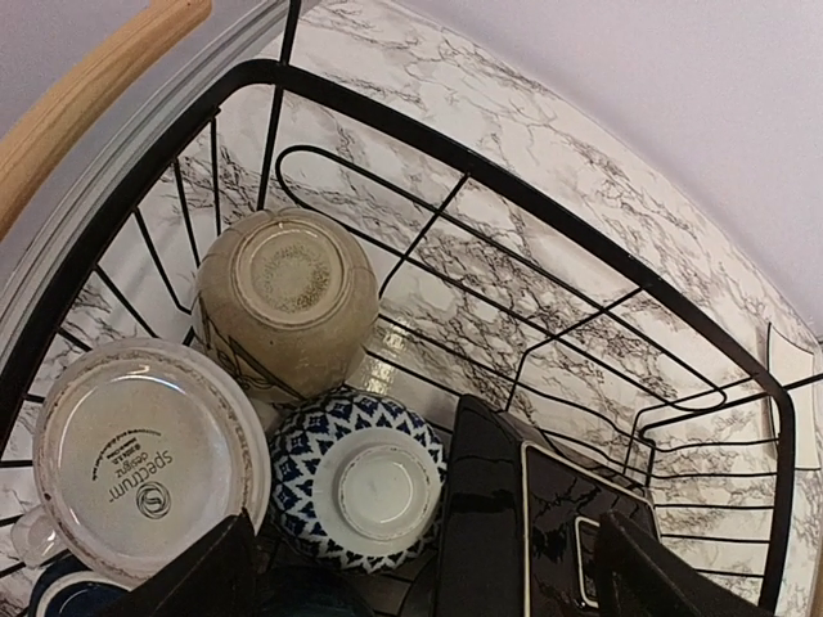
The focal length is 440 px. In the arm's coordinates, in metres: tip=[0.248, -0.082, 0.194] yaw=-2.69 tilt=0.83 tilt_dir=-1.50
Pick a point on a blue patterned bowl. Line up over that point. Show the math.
Blue patterned bowl: pixel (358, 463)
Going straight down, the gripper lands at: (334, 498)
Error right in the image ≈ 0.011 m
Error up in the image ≈ 0.018 m
Image right, in the arm's axes = (cos(yaw), sin(yaw)) = (cos(-2.69), sin(-2.69)) = (-0.900, -0.436)
Image up, in the arm's axes = (-sin(yaw), cos(yaw)) = (0.436, -0.900)
Move = error right × image right + error up × image up = 0.011 × (-0.900, -0.436) + 0.018 × (0.436, -0.900) = (-0.002, -0.021) m
New position = tip + move = (0.248, -0.082) + (-0.002, -0.021) = (0.246, -0.103) m
Distance to move = √((-0.002)² + (-0.021)²) = 0.021 m
Already lined up (within 0.02 m)? 0.021 ≥ 0.02, so no
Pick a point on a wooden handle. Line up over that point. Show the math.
Wooden handle: pixel (70, 115)
Going straight down, the gripper lands at: (334, 498)
Error right in the image ≈ -0.105 m
Error up in the image ≈ 0.101 m
Image right, in the arm's axes = (cos(yaw), sin(yaw)) = (cos(-2.69), sin(-2.69)) = (-0.900, -0.436)
Image up, in the arm's axes = (-sin(yaw), cos(yaw)) = (0.436, -0.900)
Move = error right × image right + error up × image up = -0.105 × (-0.900, -0.436) + 0.101 × (0.436, -0.900) = (0.139, -0.045) m
New position = tip + move = (0.248, -0.082) + (0.139, -0.045) = (0.387, -0.127) m
Distance to move = √(0.139² + (-0.045)²) = 0.146 m
Already lined up (within 0.02 m)? 0.146 ≥ 0.02, so no
